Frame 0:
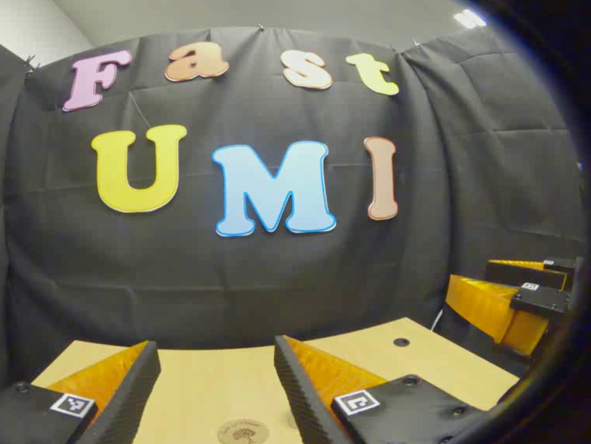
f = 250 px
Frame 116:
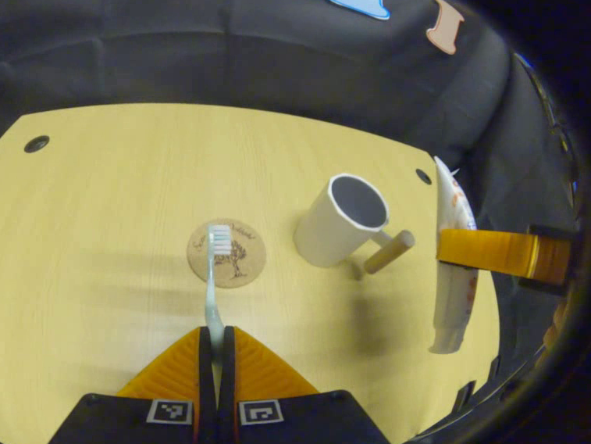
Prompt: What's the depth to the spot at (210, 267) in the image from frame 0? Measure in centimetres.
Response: 94.6 centimeters

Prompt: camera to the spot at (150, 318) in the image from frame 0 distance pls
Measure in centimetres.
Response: 85.9 centimeters

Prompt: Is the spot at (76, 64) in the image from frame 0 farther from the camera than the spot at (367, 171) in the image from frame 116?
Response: yep

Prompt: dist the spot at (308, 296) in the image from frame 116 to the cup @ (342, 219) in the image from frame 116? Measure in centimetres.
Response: 11.5 centimeters

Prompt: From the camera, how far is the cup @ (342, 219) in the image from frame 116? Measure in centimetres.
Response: 25.1 centimeters

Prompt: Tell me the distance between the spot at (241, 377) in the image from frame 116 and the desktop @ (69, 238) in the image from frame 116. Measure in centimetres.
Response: 28.9 centimeters

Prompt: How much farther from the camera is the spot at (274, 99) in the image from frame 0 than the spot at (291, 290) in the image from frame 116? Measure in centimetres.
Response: 74.9 centimeters

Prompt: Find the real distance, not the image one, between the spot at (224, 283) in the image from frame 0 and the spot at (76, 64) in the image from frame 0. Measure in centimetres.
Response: 164.4 centimeters

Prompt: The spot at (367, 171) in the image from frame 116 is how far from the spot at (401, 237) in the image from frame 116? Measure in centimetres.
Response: 28.4 centimeters

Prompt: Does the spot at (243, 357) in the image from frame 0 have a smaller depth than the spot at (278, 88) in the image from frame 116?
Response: nope

